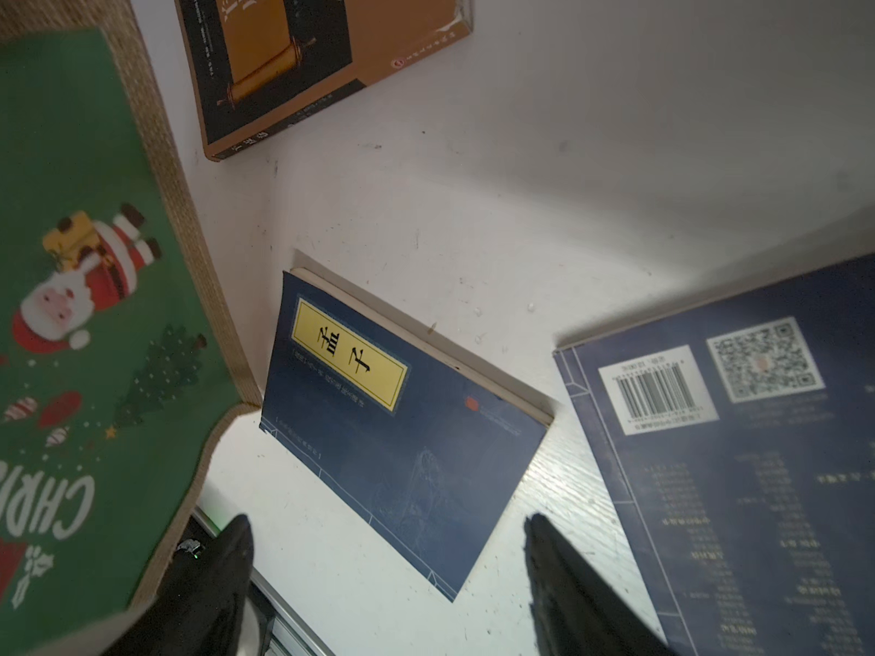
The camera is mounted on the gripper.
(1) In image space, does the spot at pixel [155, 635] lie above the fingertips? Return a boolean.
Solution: False
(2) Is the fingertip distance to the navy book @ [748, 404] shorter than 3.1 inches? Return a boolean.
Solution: False
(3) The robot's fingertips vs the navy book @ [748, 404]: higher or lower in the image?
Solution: Lower
